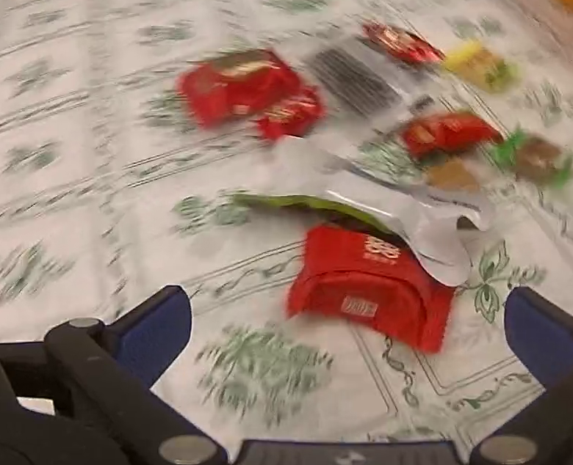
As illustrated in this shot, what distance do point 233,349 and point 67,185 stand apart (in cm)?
14.4

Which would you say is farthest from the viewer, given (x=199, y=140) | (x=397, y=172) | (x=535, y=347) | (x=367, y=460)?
(x=199, y=140)

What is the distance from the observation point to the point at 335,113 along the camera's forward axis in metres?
0.303

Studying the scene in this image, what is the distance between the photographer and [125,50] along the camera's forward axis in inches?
14.50

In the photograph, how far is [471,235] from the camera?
0.243 m

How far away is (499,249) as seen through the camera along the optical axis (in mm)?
237

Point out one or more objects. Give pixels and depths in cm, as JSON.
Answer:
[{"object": "red packet", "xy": [370, 295], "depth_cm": 21.3}]

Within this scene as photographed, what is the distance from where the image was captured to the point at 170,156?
29.9 centimetres

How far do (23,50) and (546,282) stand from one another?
400mm

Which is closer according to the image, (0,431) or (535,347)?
(0,431)

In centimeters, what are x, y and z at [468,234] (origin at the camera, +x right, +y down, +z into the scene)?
(8.3, 0.2, 24.4)

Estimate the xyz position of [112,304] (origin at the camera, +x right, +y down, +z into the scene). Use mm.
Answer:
(-81, 34, 244)

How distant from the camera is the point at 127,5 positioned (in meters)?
0.404

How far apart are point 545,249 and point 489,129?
0.067m

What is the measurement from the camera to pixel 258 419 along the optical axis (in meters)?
0.206

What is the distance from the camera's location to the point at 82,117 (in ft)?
1.079

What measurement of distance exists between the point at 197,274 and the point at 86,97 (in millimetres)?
168

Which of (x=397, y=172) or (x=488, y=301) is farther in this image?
(x=397, y=172)
